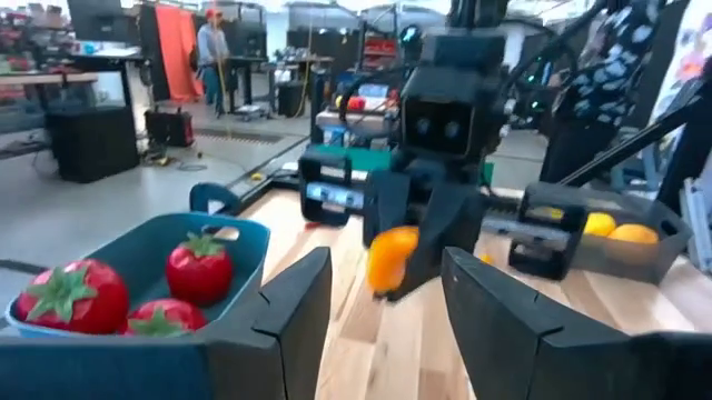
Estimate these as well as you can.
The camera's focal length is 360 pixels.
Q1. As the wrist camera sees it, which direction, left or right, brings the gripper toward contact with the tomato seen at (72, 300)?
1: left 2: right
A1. 1

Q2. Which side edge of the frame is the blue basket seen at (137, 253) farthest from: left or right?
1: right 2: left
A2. 1

